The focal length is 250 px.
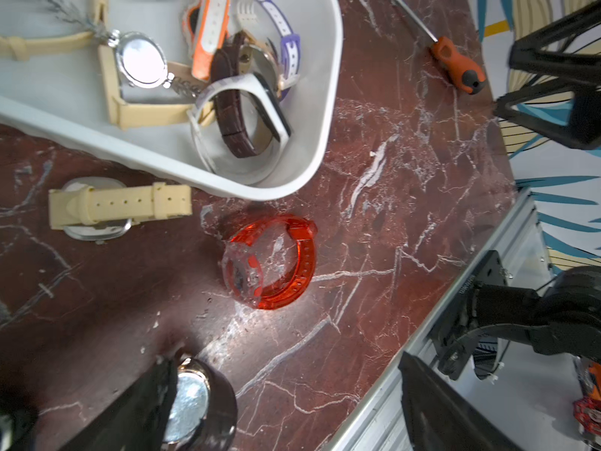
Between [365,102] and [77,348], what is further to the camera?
[365,102]

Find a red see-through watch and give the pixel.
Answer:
(270, 265)

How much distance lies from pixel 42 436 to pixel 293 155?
0.20 m

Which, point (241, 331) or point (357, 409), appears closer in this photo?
point (241, 331)

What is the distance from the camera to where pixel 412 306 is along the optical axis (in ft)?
1.00

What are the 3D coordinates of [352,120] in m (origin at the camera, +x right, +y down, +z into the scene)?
(0.055, -0.105, 0.270)

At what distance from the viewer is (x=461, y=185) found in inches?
15.22

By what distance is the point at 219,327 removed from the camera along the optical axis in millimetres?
180

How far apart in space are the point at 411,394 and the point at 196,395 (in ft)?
0.36

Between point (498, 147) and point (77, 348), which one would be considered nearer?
point (77, 348)

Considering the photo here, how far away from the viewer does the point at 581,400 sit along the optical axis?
0.56m

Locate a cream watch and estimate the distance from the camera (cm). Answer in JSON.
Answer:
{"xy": [119, 206], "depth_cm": 12.0}

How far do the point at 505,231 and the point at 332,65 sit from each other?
0.46 metres

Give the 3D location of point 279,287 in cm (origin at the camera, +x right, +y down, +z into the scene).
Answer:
(-1.8, 4.8, 20.9)

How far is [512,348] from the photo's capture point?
42.7cm

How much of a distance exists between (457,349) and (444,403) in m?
0.31

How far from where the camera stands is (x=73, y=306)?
0.14 metres

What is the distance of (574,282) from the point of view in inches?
10.91

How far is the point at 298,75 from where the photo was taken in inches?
7.52
